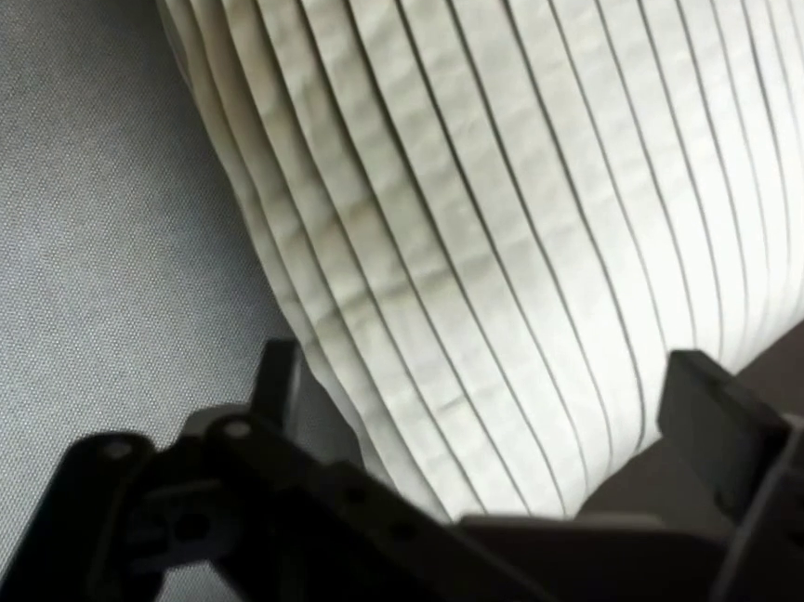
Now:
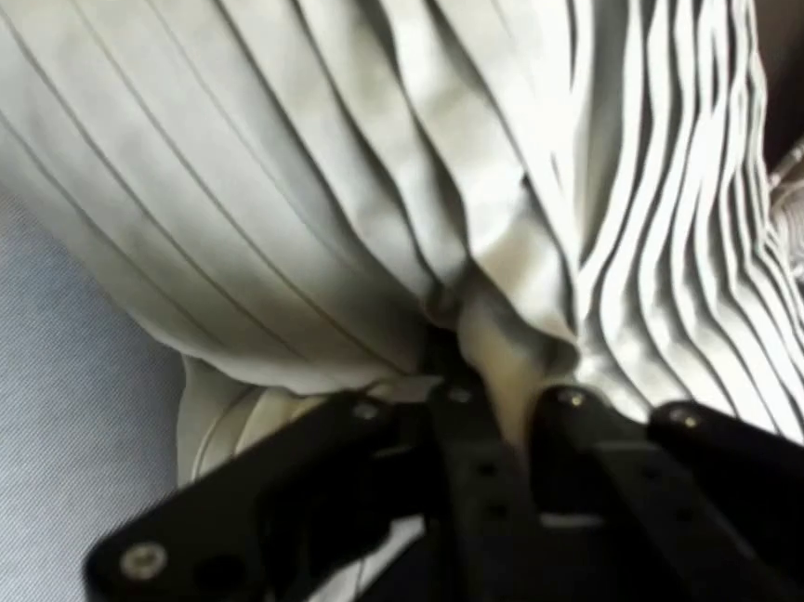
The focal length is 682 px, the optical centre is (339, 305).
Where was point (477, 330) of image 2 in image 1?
moved
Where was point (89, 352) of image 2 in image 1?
[113, 111]
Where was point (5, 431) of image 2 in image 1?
[52, 193]
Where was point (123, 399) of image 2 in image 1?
[154, 151]
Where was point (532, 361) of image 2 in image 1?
moved
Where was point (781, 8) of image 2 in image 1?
out of view
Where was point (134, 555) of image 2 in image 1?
on the gripper
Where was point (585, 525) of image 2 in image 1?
on the gripper
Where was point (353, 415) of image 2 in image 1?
on the gripper
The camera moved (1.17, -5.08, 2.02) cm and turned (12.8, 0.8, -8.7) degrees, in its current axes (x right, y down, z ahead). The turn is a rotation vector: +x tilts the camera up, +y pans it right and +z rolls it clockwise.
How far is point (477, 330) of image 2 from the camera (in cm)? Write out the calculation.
In image 1: it moved, so can't triangulate
Depth by eye ≈ 14.4 cm
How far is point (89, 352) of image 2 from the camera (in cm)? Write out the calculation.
In image 1: (113, 111)
Lens distortion: small
With the camera's turn undone = (113, 111) rotated by (-12.8, -0.8, 8.7) degrees = (132, 236)
Shift in y = 236 - 352 = -116 px
Pixels from centre = 236 - 305 = -69 px
Depth = (focal length · move down - pixels from centre · move ahead) / shift = (682 · (-5.08) - (-69) · 2.02) / (-116) = (-3464.56 - (-139.38)) / (-116) = -3325.18 / (-116) = 28.7 cm
